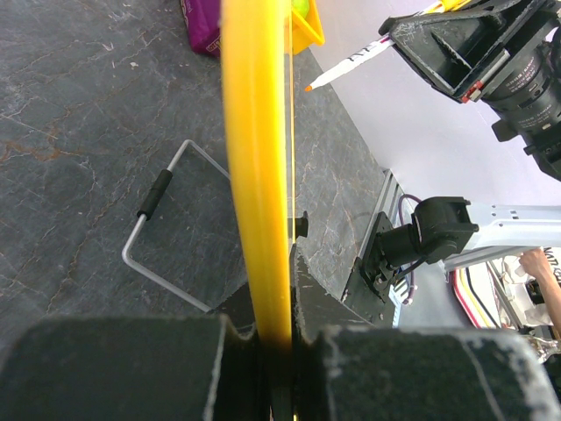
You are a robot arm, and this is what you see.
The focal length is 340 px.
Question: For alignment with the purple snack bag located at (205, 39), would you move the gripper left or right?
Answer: left

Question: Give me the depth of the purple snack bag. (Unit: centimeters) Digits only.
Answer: 38.9

